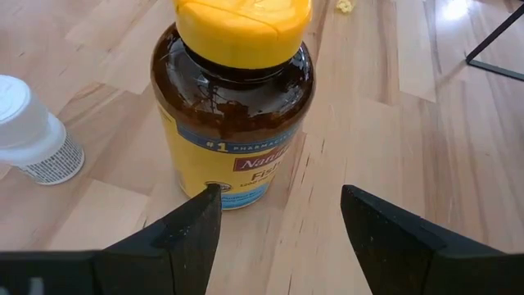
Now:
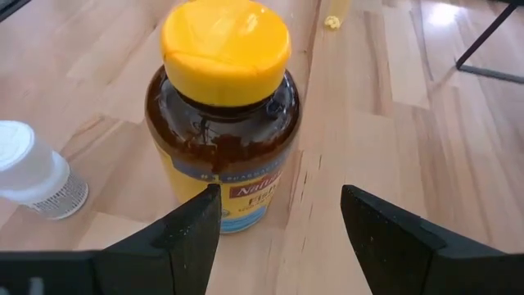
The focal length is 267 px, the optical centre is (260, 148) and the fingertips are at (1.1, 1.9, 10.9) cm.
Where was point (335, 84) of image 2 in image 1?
[343, 69]
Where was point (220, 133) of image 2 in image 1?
[228, 99]
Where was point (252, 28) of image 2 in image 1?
out of view
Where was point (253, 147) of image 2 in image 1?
[261, 118]
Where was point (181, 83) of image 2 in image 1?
[192, 38]
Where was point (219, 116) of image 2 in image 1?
[229, 80]
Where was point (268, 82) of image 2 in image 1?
[287, 45]
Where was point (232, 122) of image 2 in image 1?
[242, 89]
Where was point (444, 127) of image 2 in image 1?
[448, 121]
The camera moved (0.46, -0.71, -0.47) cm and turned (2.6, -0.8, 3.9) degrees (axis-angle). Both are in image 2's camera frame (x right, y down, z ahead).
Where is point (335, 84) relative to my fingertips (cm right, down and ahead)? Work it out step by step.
Same point in image 1: (343, 69)
Lens distortion: small
Corrected for the turn = (343, 69) rotated by (-2.6, 0.8, -3.9) degrees = (341, 76)
Parallax in y = 76 − 84 = -8 px, too small to triangulate
Depth by eye ≈ 28.9 cm
Right of the camera = (x − centre x) × depth / focal length = (335 − 260) × 28.9 / 267 = 8.1 cm
Down from the camera = (y − centre y) × depth / focal length = (84 − 148) × 28.9 / 267 = -6.9 cm
Offset = (right, down, depth) − fingertips = (8.1, -6.9, 28.9) − (1.1, 1.9, 10.9) = (7.0, -8.8, 18.0) cm
If I closed now, would that point be between the fingertips? no
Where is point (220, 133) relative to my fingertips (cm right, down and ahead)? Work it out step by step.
Same point in image 1: (228, 99)
Lens distortion: small
Corrected for the turn = (228, 99) rotated by (-2.6, 0.8, -3.9) degrees = (229, 114)
Parallax in y = 114 − 133 = -19 px
Pixels from centre = 114 − 148 = -34 px
Depth = (focal length × move down − pixels from centre × move ahead) / parallax = (267 × (-0.71) − (-34) × (-0.47)) / (-19) = (-189.57 − 15.98) / (-19) = -205.55 / (-19) = 10.8 cm
Right of the camera = (x − centre x) × depth / focal length = (220 − 260) × 10.8 / 267 = -1.6 cm
Down from the camera = (y − centre y) × depth / focal length = (133 − 148) × 10.8 / 267 = -0.6 cm
Offset = (right, down, depth) − fingertips = (-1.6, -0.6, 10.8) − (1.1, 1.9, 10.9) = (-2.7, -2.5, -0.1) cm
If I closed now, would that point be between the fingertips? no
